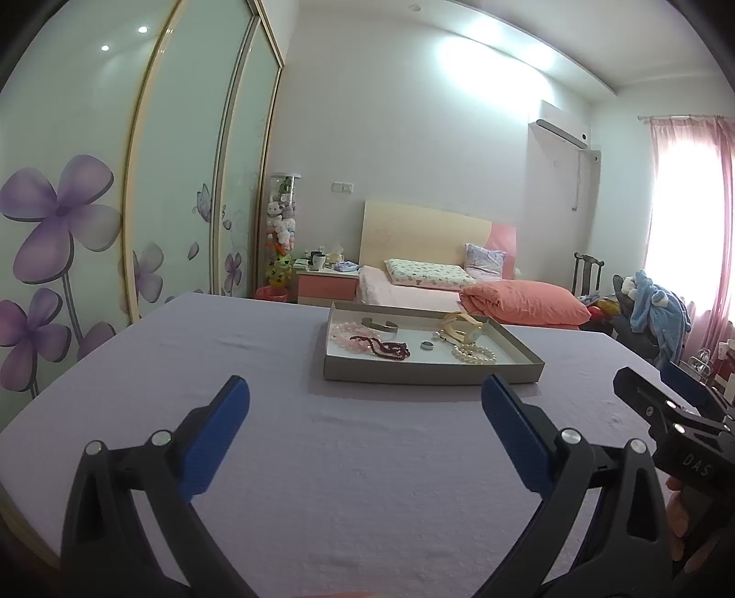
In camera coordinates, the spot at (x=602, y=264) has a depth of 2.13 meters.
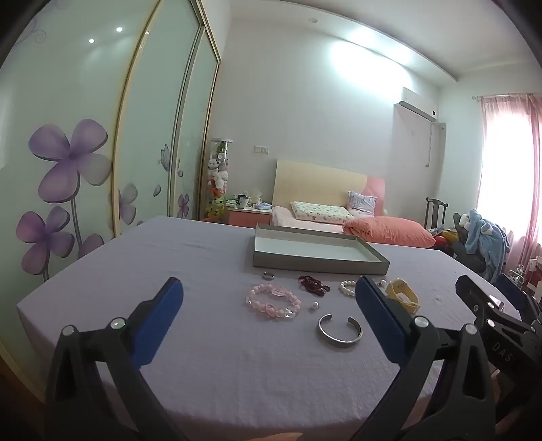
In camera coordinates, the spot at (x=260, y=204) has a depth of 2.31 meters.
